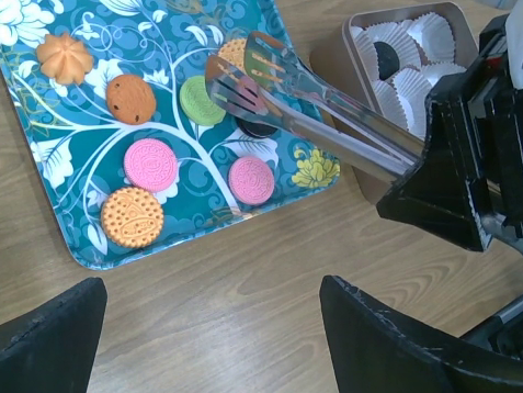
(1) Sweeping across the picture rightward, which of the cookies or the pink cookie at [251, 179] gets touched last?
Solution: the pink cookie
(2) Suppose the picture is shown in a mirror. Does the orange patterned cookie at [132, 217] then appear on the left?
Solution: no
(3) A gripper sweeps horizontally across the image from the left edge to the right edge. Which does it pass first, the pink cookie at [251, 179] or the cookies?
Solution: the cookies
